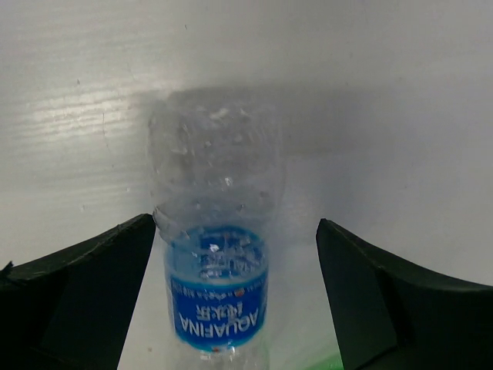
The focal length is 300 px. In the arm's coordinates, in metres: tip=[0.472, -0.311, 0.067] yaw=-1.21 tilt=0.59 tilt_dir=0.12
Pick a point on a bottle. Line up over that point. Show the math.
Bottle: at (219, 285)
Going straight down, the gripper lands at: (227, 198)
Offset right in the picture ≈ -0.008 m
Offset up in the picture ≈ -0.025 m
Picture right, in the arm's axes = (cos(yaw), sin(yaw)) = (cos(-1.21), sin(-1.21)) = (0.353, -0.936)
Picture up, in the arm's axes = (-sin(yaw), cos(yaw)) = (0.936, 0.353)
Move = offset right × picture right + offset up × picture up = -0.008 × (0.353, -0.936) + (-0.025) × (0.936, 0.353) = (-0.026, -0.001) m
Target = tip + move = (0.472, -0.311) + (-0.026, -0.001) = (0.446, -0.312) m
Distance to move = √((-0.026)² + (-0.001)²) = 0.026 m
Lined up before moving (within 0.02 m)? 0.026 ≥ 0.02, so no
